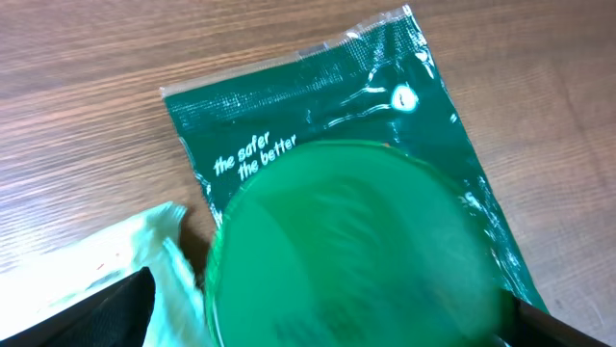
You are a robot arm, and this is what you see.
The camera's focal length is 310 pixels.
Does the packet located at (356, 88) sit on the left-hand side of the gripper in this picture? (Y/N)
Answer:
N.
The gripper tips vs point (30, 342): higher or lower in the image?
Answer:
Higher.
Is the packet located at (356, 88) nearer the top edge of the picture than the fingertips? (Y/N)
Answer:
Y.
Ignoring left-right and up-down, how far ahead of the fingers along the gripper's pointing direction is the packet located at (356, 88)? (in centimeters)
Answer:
Roughly 11.4 centimeters.
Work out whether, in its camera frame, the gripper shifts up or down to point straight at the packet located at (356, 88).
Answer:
Up.
